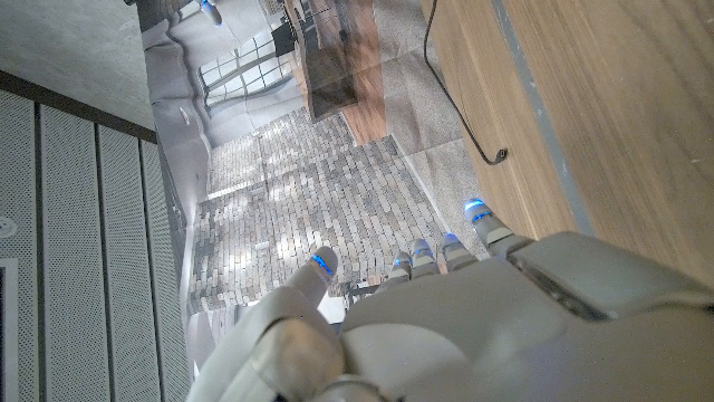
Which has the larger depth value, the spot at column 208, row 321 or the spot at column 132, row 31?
the spot at column 132, row 31
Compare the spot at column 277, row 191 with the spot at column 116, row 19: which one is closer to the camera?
the spot at column 277, row 191
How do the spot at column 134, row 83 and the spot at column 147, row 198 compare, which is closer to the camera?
the spot at column 134, row 83
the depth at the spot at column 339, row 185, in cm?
about 59.0 cm
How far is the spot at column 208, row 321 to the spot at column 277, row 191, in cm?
about 38.1 cm
